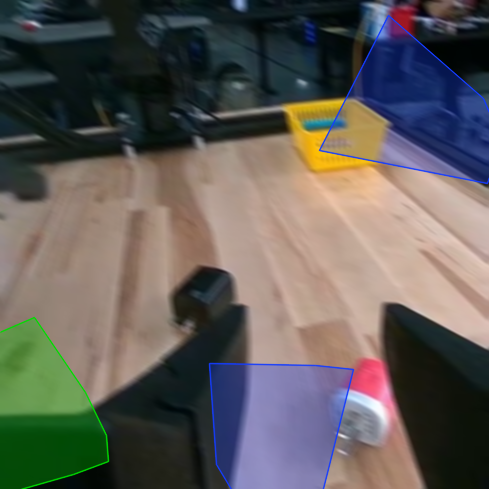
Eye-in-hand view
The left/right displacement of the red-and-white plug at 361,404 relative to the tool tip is 31 millimeters to the right.
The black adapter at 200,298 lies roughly 211 millimeters from the fingertips.
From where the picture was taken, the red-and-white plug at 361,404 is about 220 millimeters away.
